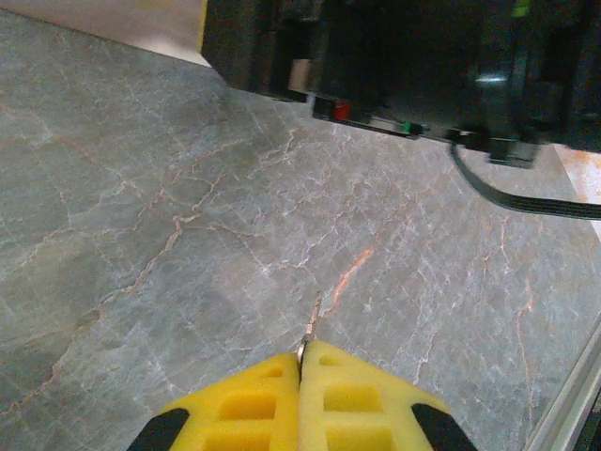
How far is the grey veined table at column 141, row 236 from me, looking through this camera? Report lengths in cm. A rough figure will do. Number only.
17
How far is pixel column 18, row 196 from me, looking through this camera? Report lengths in cm. A rough figure will do. Number only.
15
How far is pixel column 120, row 413 from me, looking through this camera? Report lengths in cm. A rough figure will do. Number only.
14
How far is pixel column 458, row 99 from me, looking through this camera? Report lengths in cm. A rough figure will do. Number only.
10
How far is pixel column 196, row 248 from me, looking through this camera? Report lengths in cm. A rough figure will do. Number only.
18
How far is pixel column 401, row 231 from me, looking through this camera? Report lengths in cm. A rough figure will do. Number only.
29
How far is it from the grey veined table at column 141, row 236 over to pixel column 18, row 196? Report lengths in cm. A rough figure will do. Number only.
5
Report the depth value at pixel column 105, row 415. Report lengths in cm. A rough figure will do. Number only.
14
